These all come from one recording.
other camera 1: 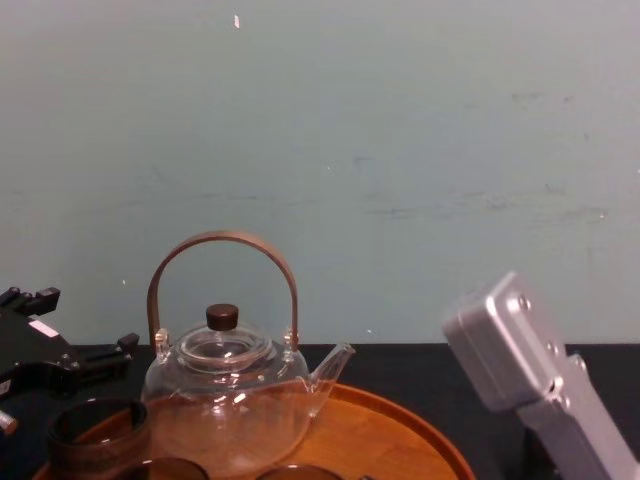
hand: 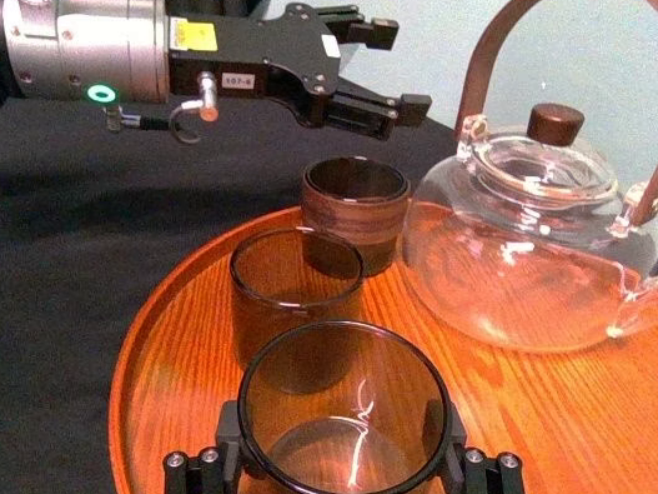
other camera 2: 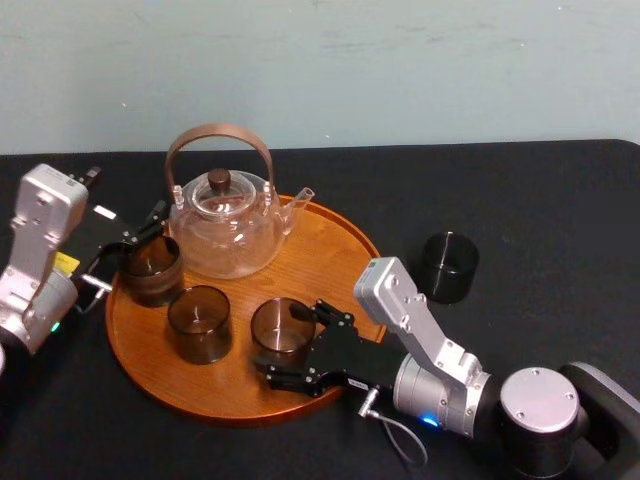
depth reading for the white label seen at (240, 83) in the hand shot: 0.285 m
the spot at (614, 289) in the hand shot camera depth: 0.251 m
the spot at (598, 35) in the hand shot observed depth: 0.450 m
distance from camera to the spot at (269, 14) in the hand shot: 0.937 m
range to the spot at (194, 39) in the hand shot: 0.280 m
